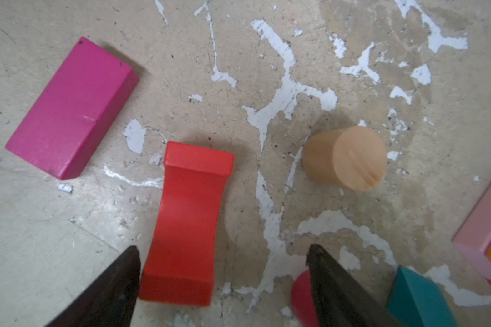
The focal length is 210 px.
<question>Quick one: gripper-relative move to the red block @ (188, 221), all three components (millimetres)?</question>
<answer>15 millimeters to the left, then 13 millimeters up, then 8 millimeters forward</answer>
